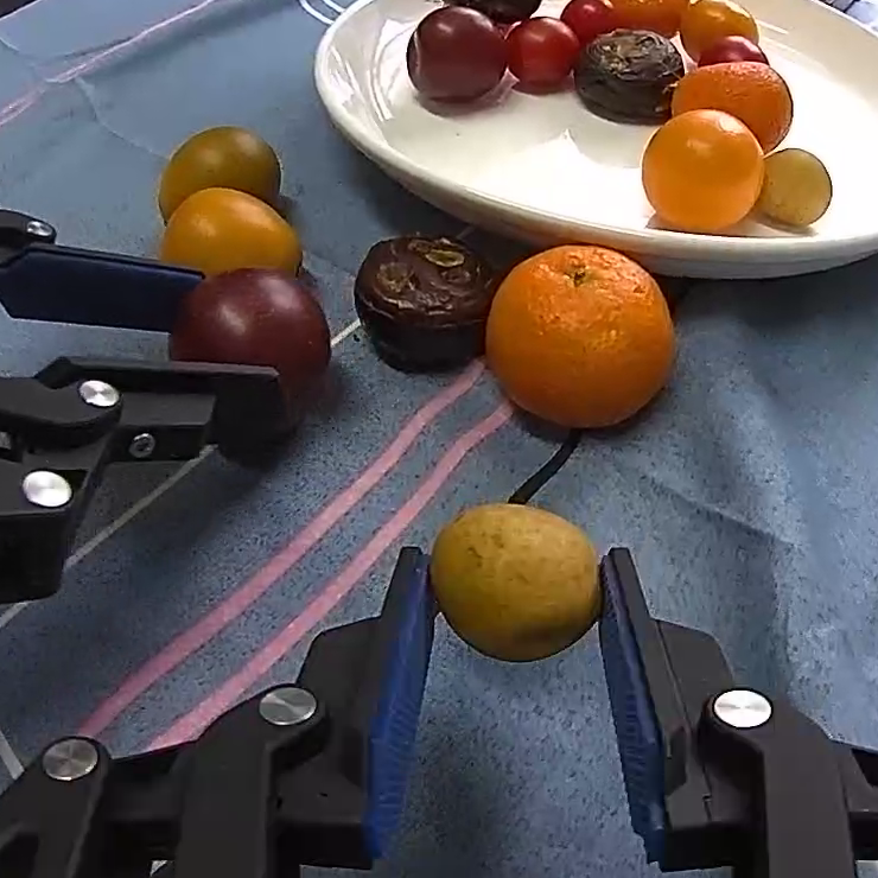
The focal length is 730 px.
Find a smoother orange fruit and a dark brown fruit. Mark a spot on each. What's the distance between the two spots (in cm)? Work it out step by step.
Smoother orange fruit: at (581, 341), depth ≈ 16.3 cm
Dark brown fruit: at (424, 292), depth ≈ 18.4 cm
Gap in the image plane ≈ 4.0 cm
Depth gap = 18.4 − 16.3 = 2.1 cm
Straight-line distance = √(gap in the image plane² + depth gap²) = √(4.0² + 2.1²) = 4.5 cm
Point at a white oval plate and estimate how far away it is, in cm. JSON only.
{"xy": [535, 169], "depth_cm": 24.7}
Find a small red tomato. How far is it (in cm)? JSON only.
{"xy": [542, 51], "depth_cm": 26.8}
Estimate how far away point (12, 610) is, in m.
0.14
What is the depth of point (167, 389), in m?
0.13
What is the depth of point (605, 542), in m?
0.16
